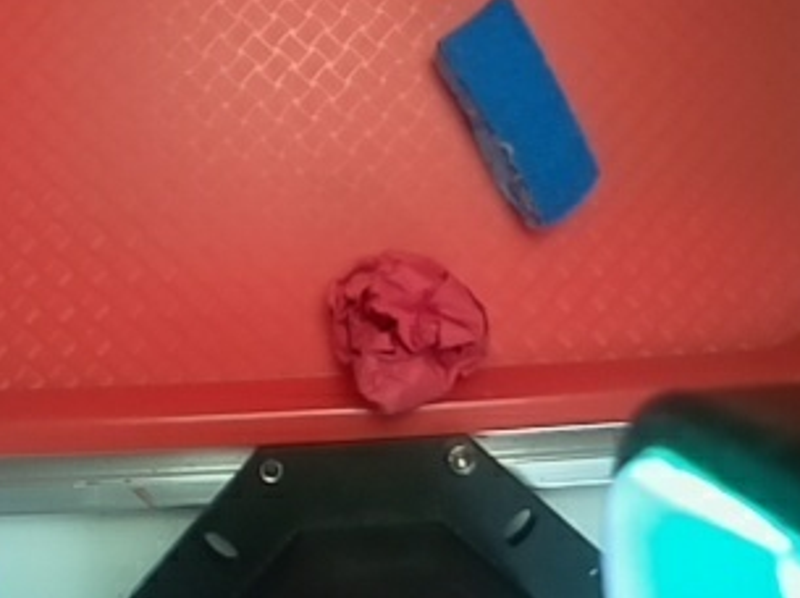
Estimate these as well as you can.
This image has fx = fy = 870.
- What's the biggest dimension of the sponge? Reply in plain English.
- The longest measurement of the sponge is around 7.2 cm.
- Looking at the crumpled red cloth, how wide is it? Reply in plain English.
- From the image, the width of the crumpled red cloth is estimated at 4.7 cm.
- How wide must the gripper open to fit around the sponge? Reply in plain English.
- The sponge is approximately 3.2 cm in width.
